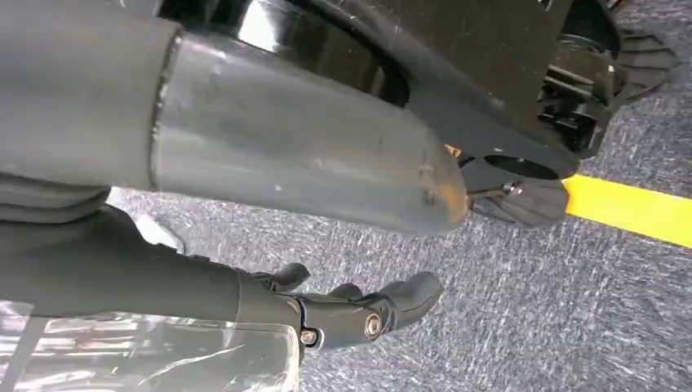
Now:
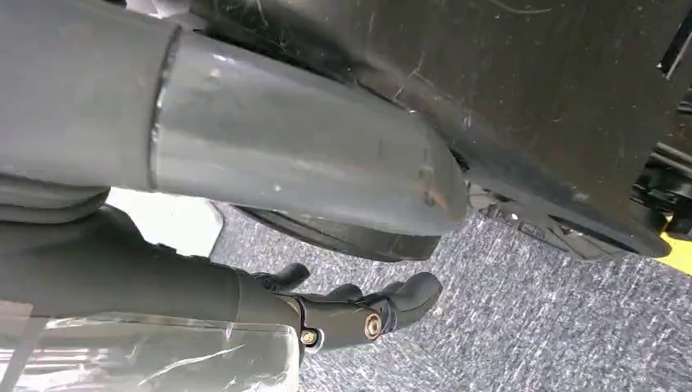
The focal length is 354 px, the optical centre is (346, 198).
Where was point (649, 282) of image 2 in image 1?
[585, 239]
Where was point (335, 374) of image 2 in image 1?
[315, 381]
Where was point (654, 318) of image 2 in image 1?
[594, 270]
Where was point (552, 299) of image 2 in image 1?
[508, 269]
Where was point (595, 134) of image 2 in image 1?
[499, 49]
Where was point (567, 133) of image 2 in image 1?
[477, 46]
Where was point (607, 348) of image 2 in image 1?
[560, 304]
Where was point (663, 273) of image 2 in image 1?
[595, 229]
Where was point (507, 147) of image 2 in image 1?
[432, 54]
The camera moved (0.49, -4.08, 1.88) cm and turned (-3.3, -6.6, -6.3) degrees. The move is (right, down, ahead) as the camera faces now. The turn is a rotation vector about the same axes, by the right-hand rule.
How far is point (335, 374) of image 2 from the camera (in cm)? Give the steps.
Match in image 1: (315, 381)
Lens distortion: small
Without the rotation = (315, 381) rotated by (3.3, 6.6, 6.3) degrees = (338, 353)
Shift in y = 353 - 374 = -21 px
Pixels from centre = 353 - 198 = 155 px
Depth = (focal length * move down - pixels from centre * move ahead) / shift = (354 * (-4.08) - 155 * 1.88) / (-21) = (-1444.32 - 291.4) / (-21) = -1735.72 / (-21) = 82.7 cm
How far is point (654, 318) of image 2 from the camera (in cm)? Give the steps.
Match in image 1: (594, 270)
Lens distortion: small
Without the rotation = (594, 270) rotated by (3.3, 6.6, 6.3) degrees = (647, 286)
Shift in y = 286 - 318 = -32 px
Pixels from centre = 286 - 198 = 88 px
Depth = (focal length * move down - pixels from centre * move ahead) / shift = (354 * (-4.08) - 88 * 1.88) / (-32) = (-1444.32 - 165.44) / (-32) = -1609.76 / (-32) = 50.3 cm
